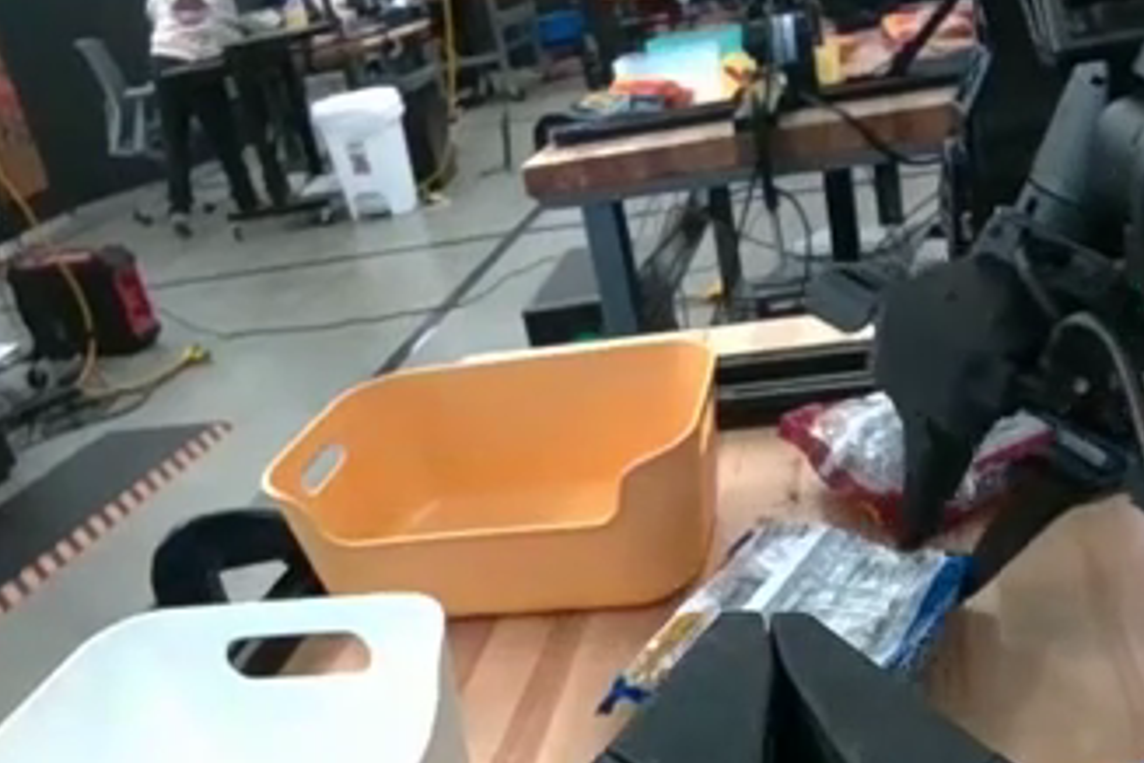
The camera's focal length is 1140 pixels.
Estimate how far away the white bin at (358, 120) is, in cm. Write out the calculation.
Actual size ≈ 55.6 cm
Opposite edges: (353, 91), (377, 208)
Apparent size = √((377 − 353)² + (208 − 91)²) = 119 px
Depth = focal length × actual size ÷ apparent size = 1140 × 55.6 ÷ 119 = 532.6 cm
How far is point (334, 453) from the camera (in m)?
0.574
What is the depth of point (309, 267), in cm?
499.6
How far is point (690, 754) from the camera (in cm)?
7.4
